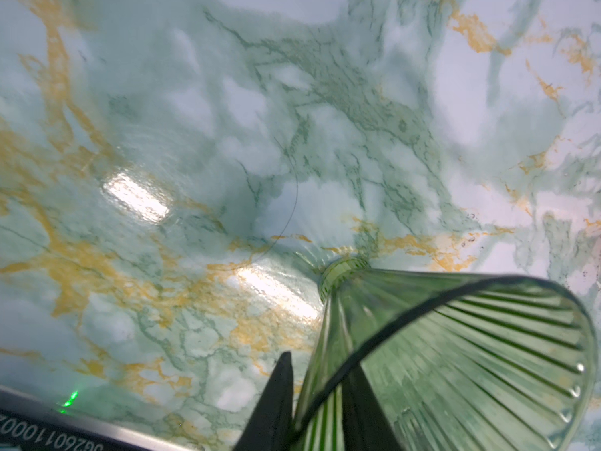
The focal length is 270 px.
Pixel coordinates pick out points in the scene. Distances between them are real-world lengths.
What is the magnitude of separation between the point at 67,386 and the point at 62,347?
20mm

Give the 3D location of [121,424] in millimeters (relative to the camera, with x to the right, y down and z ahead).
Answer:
(-88, 91, 144)

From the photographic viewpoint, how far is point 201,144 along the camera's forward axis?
108 mm

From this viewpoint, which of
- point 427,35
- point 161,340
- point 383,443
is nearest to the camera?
point 383,443

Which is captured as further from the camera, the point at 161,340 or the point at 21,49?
the point at 161,340

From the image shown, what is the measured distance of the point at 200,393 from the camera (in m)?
0.148

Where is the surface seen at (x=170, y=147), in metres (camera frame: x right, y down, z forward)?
(-0.050, -0.029, 0.106)

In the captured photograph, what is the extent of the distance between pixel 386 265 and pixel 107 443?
16.3 centimetres

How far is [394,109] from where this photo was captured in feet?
0.389

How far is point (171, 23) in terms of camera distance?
93 mm

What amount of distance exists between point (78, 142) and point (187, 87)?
4.3 cm

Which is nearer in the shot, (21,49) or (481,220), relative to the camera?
(21,49)

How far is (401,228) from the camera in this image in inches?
5.52

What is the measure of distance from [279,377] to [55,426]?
13.1 centimetres

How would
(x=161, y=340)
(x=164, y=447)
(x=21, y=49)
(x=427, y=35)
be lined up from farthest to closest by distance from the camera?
(x=164, y=447) → (x=161, y=340) → (x=427, y=35) → (x=21, y=49)

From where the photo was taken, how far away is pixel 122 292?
0.397 ft

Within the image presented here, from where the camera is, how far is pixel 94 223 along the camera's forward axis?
109mm

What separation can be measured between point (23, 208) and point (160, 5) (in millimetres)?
83

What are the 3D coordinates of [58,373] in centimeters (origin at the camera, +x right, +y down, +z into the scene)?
(-10.5, 6.0, 12.7)

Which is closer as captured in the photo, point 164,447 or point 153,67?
point 153,67

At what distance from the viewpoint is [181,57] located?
0.097 m

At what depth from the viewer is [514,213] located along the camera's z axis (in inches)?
6.05

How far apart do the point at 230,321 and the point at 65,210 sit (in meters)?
0.079
